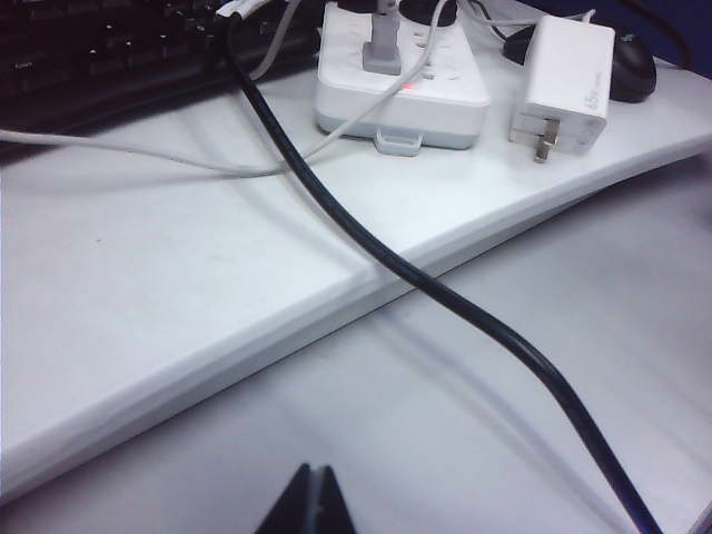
For the fingertips to be even with the socket at pixel (406, 100), the arm must advance 19.9 cm.
The depth of the charger at pixel (567, 72) is 27.1 cm.
The separation between the fingertips and the grey plug at pixel (381, 46) measures 22.4 cm.
In the photo, the charger at pixel (567, 72) is found to the right of the gripper.
Lining up the fingers on the socket at pixel (406, 100) means moving them 2.8 cm to the right and 3.0 cm up.
